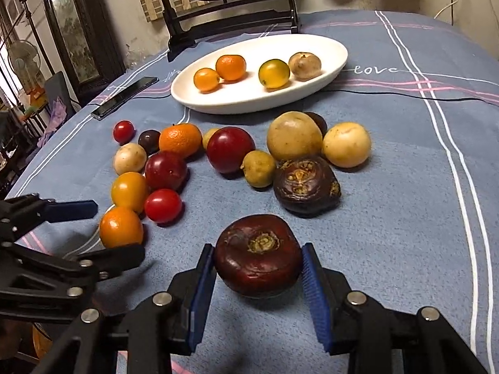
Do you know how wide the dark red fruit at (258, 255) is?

It's about 3.8 centimeters across.

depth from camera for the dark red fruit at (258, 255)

10.7 centimeters or so.

